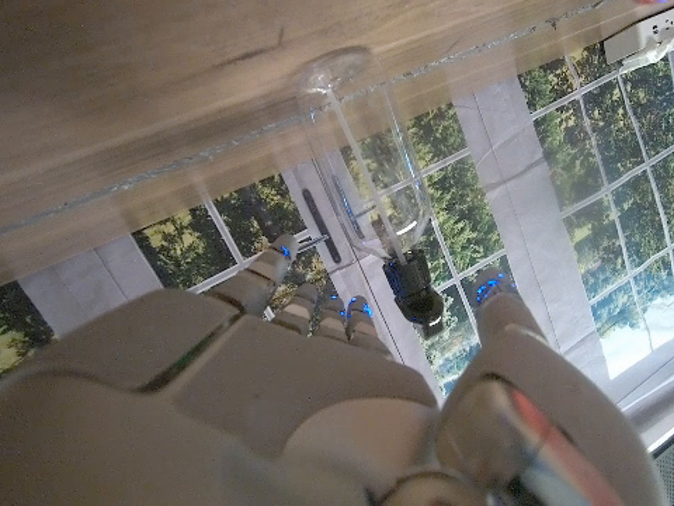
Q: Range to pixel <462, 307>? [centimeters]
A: 58.3 centimeters.
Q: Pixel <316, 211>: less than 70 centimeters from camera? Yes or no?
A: Yes.
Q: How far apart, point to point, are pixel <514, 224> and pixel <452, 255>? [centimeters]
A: 14.3 centimeters.
